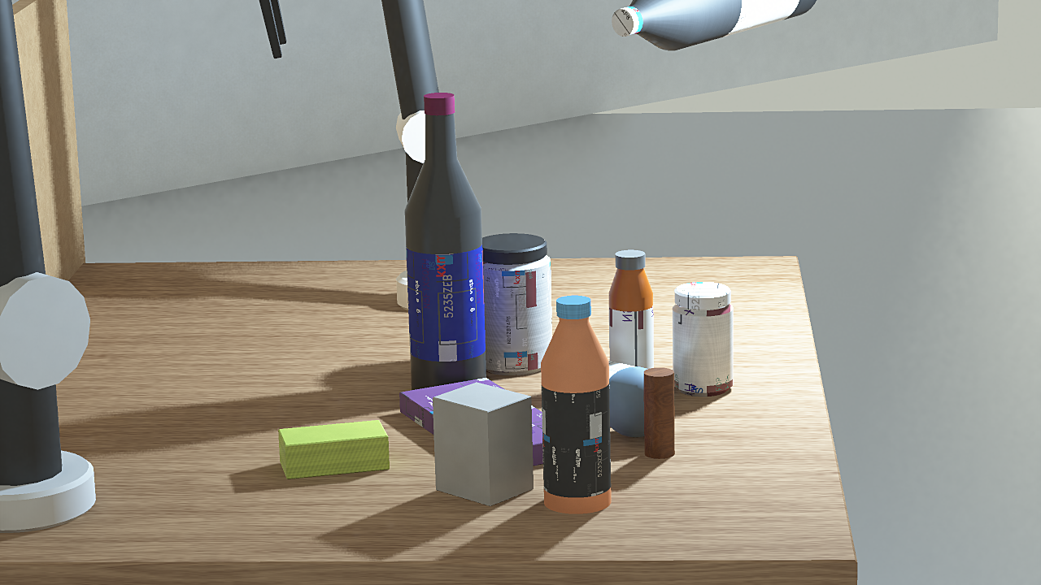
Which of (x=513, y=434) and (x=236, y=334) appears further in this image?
(x=236, y=334)

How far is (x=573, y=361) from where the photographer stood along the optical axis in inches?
85.75

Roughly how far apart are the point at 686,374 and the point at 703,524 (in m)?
0.36

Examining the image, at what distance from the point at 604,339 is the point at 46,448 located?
0.72 metres

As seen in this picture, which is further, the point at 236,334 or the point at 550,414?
the point at 236,334

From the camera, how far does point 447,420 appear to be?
7.372 ft

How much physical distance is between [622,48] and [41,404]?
4862 mm

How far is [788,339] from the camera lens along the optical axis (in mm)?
2705

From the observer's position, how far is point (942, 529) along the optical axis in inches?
151.41

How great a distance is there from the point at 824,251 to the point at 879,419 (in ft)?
3.75

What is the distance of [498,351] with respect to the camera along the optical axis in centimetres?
259.4

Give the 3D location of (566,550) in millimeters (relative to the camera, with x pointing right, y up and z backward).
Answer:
(38, -216, -2128)

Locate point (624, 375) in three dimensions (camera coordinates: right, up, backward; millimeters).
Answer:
(97, -78, -2384)

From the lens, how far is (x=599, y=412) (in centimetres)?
219.5

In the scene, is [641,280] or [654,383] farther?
[641,280]

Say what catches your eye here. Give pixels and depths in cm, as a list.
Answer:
- jar [703,339]: 249.8 cm

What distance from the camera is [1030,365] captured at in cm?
463.3

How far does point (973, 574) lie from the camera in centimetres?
366.8
